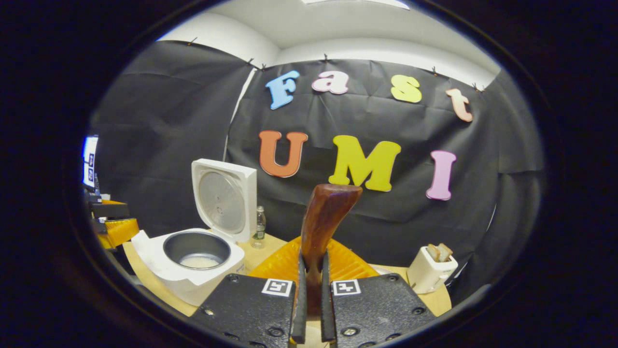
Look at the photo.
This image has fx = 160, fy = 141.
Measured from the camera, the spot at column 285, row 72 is 35.0 inches away.
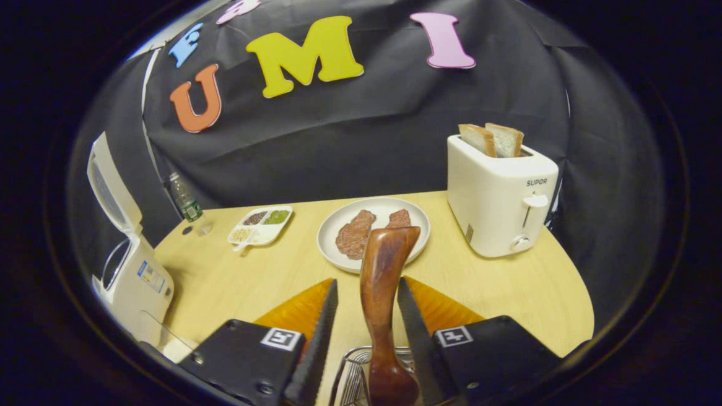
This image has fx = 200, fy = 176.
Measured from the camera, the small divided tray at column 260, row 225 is 17.2 inches away.
